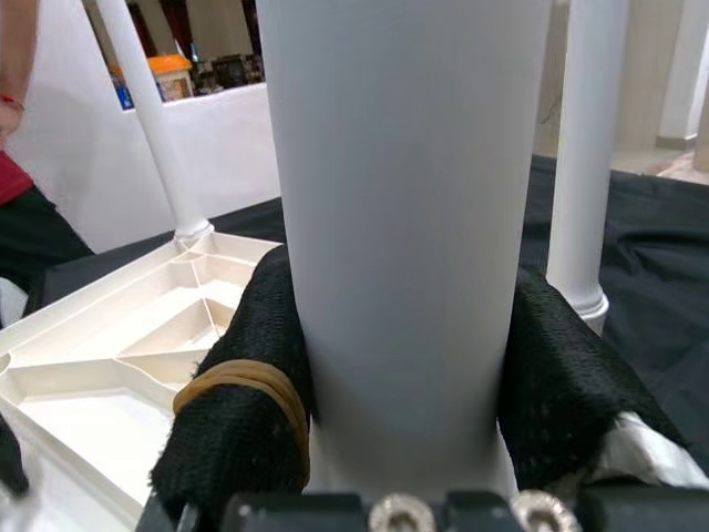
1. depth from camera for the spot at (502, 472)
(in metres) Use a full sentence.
Relative to the camera, the spot at (502, 472) sits at a depth of 0.080 m.
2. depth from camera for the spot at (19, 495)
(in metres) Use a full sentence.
Relative to the camera, the spot at (19, 495) sits at a depth of 0.294 m.
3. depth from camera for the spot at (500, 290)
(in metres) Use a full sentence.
Relative to the camera, the spot at (500, 290) sits at a depth of 0.063 m.
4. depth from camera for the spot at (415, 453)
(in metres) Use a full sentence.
Relative to the camera, the spot at (415, 453) sits at a depth of 0.071 m.
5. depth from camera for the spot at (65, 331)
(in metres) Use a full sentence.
Relative to the camera, the spot at (65, 331) sits at a depth of 0.434 m.
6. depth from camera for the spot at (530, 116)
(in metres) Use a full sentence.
Relative to the camera, the spot at (530, 116) sits at a depth of 0.059 m.
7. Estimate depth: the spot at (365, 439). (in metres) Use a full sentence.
The spot at (365, 439) lies at roughly 0.071 m from the camera.
